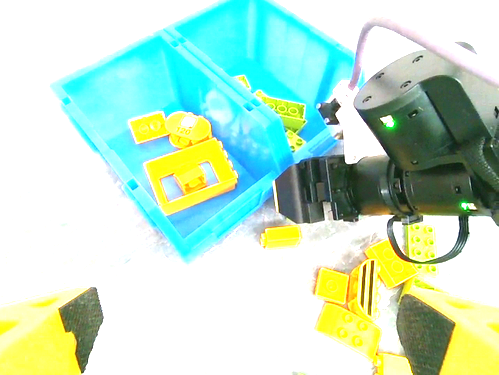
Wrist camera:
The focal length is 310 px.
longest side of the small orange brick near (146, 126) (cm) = 4.6
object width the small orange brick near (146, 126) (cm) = 3.3
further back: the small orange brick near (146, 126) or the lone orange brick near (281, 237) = small orange brick
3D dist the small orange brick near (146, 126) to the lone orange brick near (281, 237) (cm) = 23.3
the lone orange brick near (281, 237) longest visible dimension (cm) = 4.6
